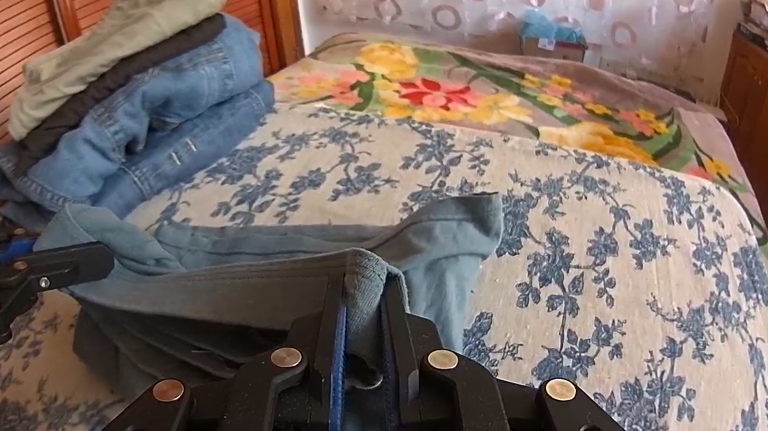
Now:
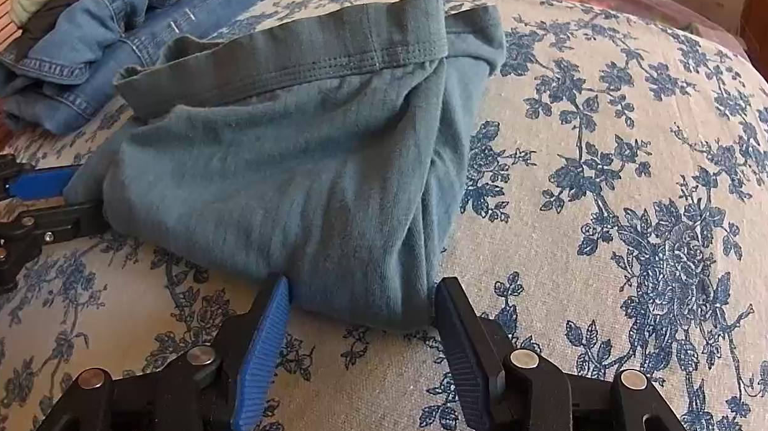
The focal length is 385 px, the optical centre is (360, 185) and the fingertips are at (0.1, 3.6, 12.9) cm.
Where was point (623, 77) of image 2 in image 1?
[609, 246]
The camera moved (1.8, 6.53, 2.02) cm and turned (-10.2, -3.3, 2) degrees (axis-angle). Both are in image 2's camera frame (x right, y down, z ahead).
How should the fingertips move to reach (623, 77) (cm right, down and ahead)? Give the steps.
Match in image 1: (609, 246)
Lens distortion: too large to triangulate
Depth ≈ 19.5 cm
Right of the camera ≈ 16.7 cm
Down from the camera ≈ -6.8 cm
From the fingertips = (right, down, depth) - fingertips = (16.7, -6.8, 19.5) - (0.1, 3.6, 12.9) = (16.6, -10.4, 6.6) cm
Would the fingertips close on that exact spot? no
